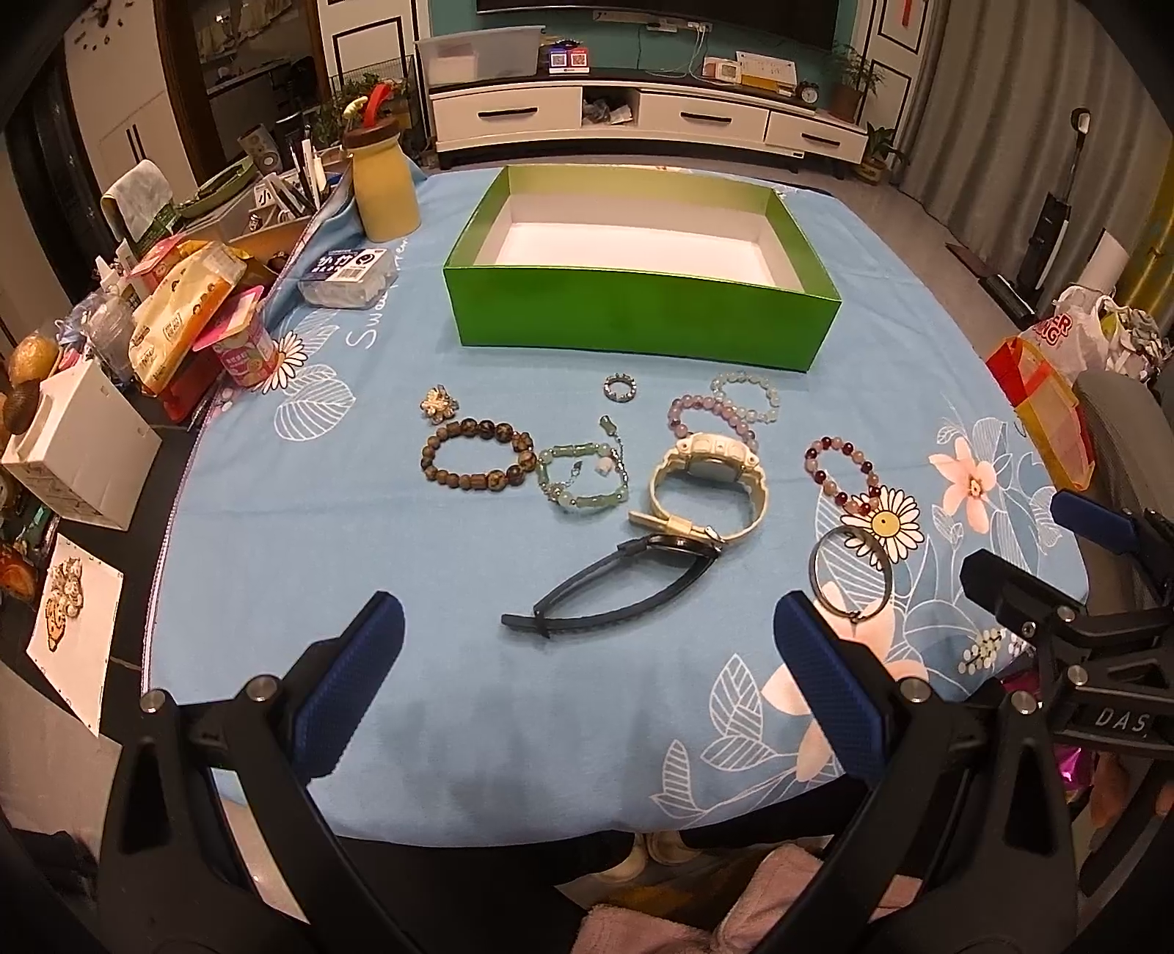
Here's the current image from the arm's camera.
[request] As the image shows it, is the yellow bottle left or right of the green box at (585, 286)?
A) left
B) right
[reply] A)
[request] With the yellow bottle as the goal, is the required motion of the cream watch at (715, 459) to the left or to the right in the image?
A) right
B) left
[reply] B)
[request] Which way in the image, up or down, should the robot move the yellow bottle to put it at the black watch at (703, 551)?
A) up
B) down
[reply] B)
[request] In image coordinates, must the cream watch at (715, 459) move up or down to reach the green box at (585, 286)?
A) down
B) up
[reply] B)
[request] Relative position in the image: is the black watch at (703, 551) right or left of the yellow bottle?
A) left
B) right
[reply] B)
